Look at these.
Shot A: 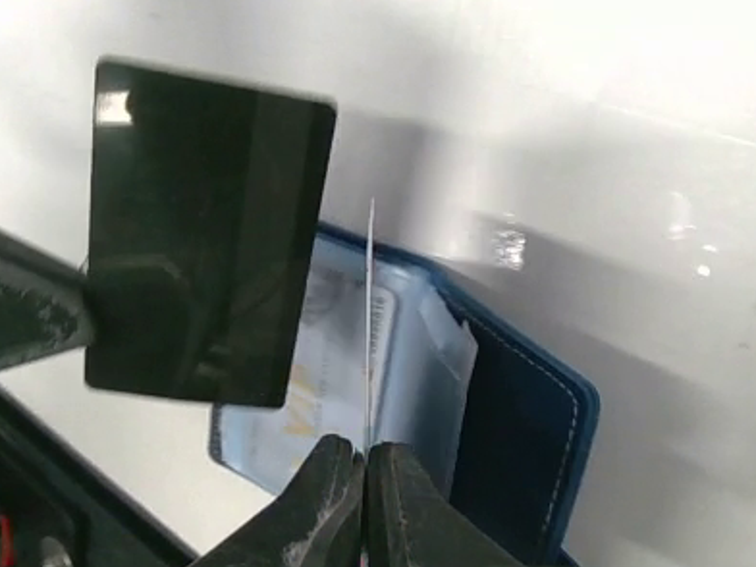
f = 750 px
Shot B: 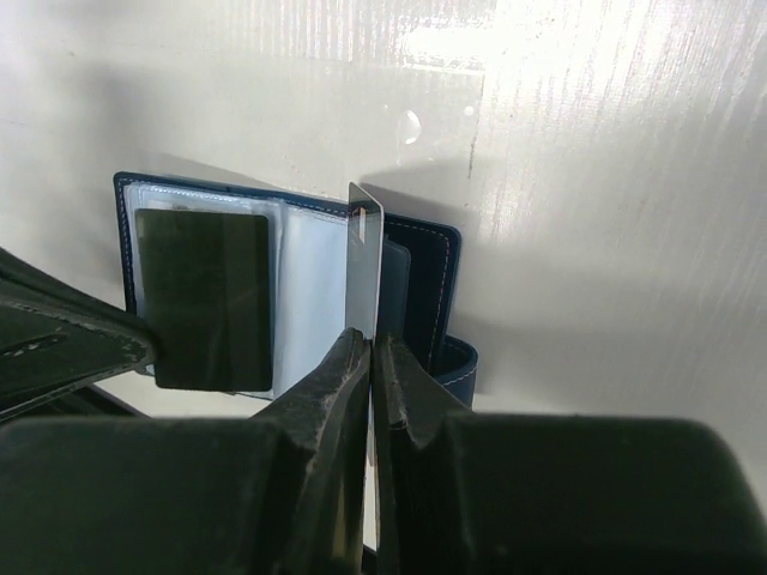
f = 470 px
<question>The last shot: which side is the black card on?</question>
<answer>Left.</answer>
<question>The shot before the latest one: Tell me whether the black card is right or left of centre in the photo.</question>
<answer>Left.</answer>
